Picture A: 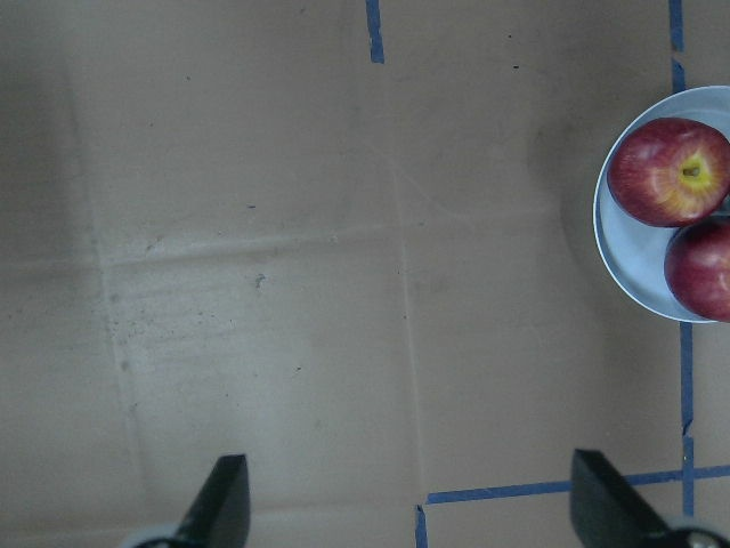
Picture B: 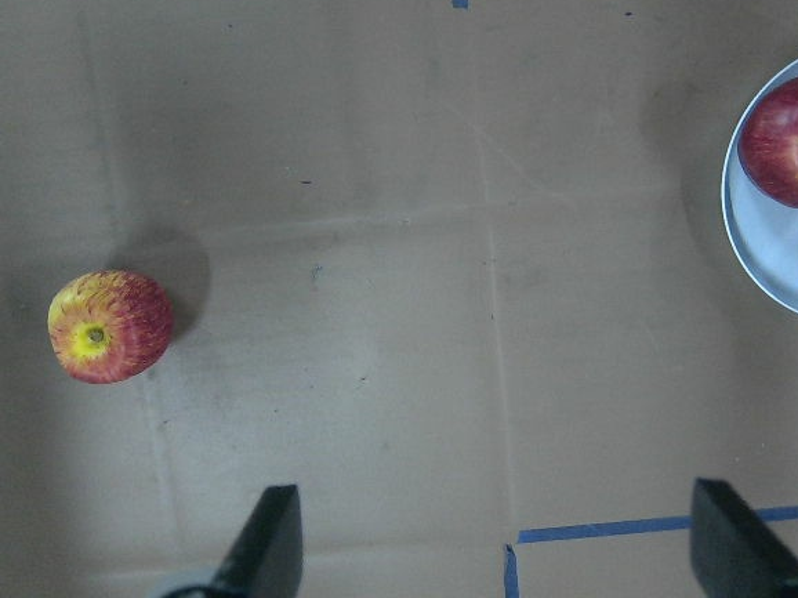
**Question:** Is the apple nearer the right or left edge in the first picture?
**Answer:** Right.

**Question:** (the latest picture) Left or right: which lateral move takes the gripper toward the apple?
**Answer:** Left.

